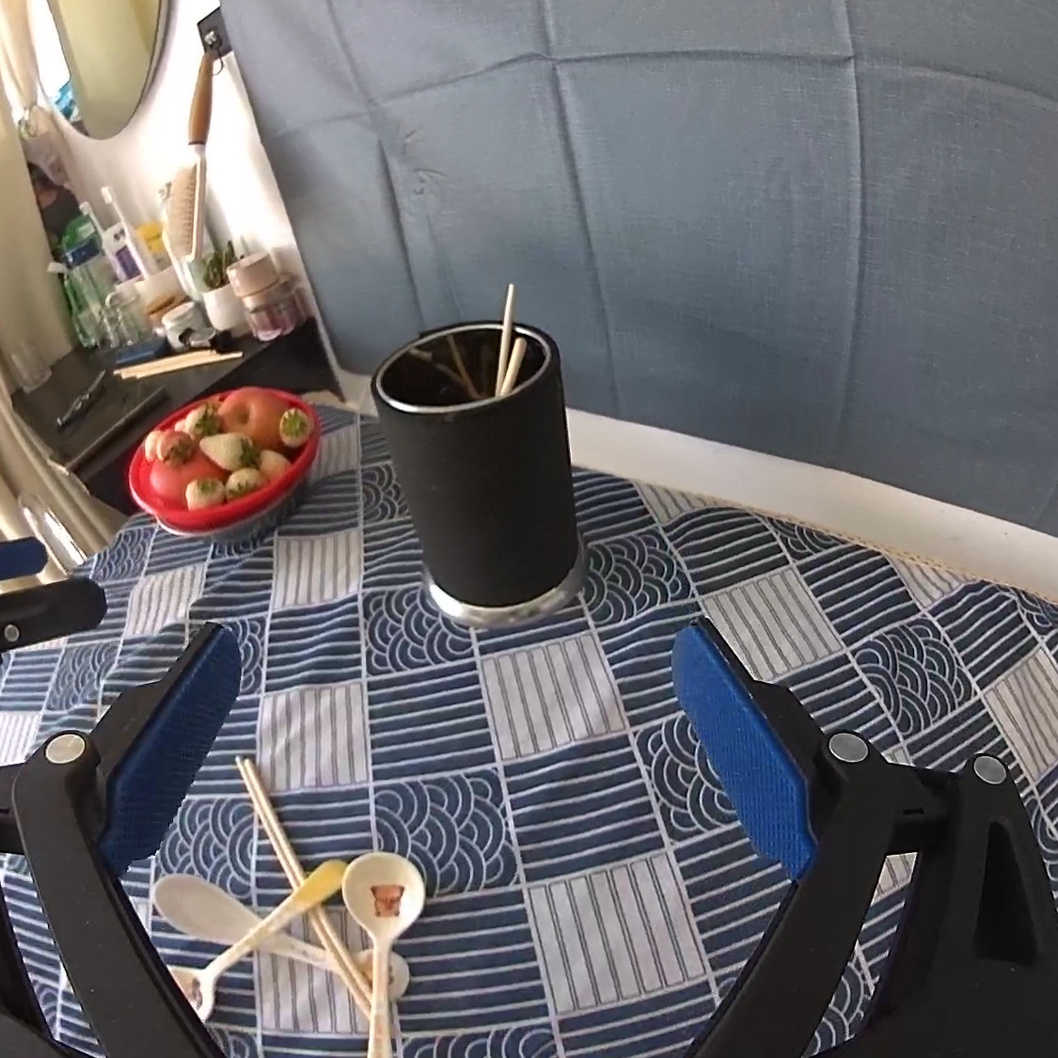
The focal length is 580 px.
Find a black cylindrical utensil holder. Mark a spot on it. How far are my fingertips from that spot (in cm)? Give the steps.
Where the fingertips would meet: pixel (453, 629), depth ≈ 12.9 cm
Black cylindrical utensil holder: pixel (484, 476), depth ≈ 30.0 cm
Forward = object depth − fingertip depth = 30.0 − 12.9 = 17.1 cm
Right of the fingertips ≈ 1.8 cm
Down from the fingertips ≈ -3.3 cm
Distance = √(forward² + right² + down²) = √(17.1² + 1.8² + (-3.3)²) = 17.5 cm
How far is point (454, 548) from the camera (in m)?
0.340
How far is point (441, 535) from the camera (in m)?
0.337
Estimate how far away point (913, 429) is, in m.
0.313
